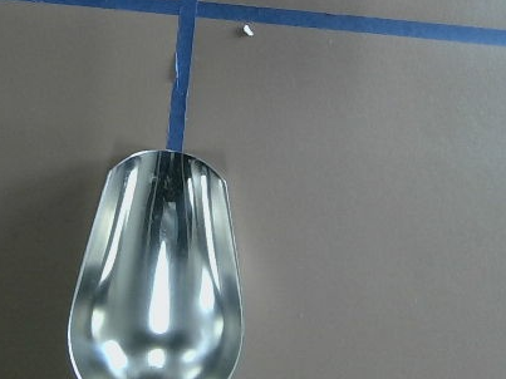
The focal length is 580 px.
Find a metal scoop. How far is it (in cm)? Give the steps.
Location: (156, 328)
Opposite edges: (79, 279), (237, 279)
Size in pixels = 237 - 79 = 158 px
True size ≈ 9.2 cm
Depth = focal length * true size / size in pixels = 580 * 9.2 / 158 = 33.8 cm
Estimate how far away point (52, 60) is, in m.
0.358
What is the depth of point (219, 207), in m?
0.348
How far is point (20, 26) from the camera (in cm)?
35.7
